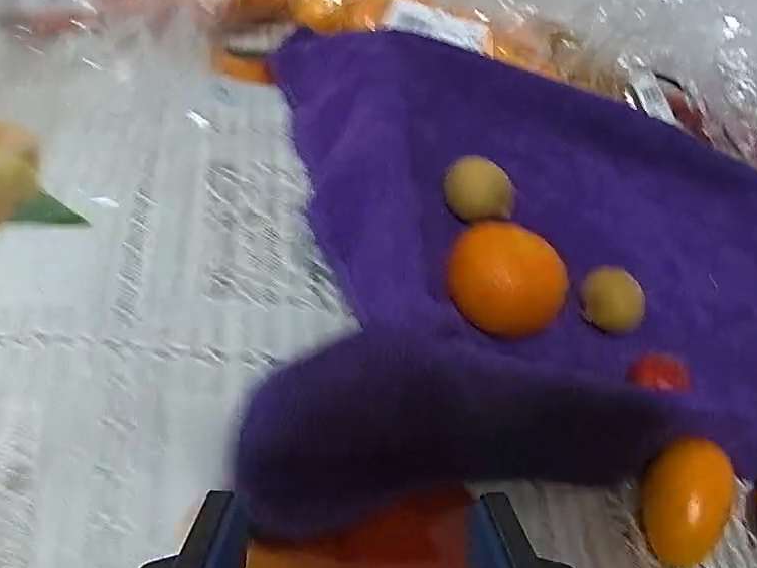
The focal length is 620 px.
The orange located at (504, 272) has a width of 41 millimeters.
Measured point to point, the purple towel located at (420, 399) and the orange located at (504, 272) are 66 millimeters apart.
